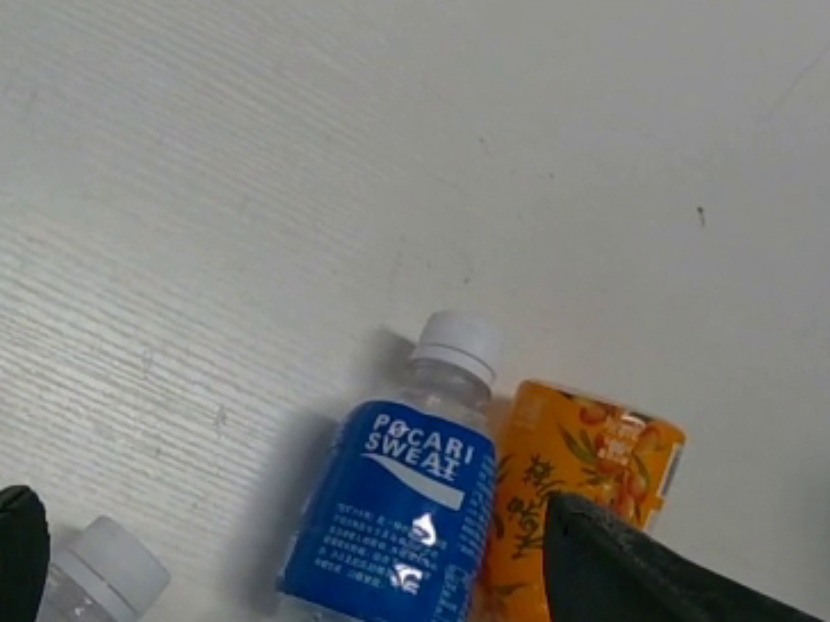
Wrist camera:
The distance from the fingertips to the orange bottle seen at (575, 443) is 7 inches.
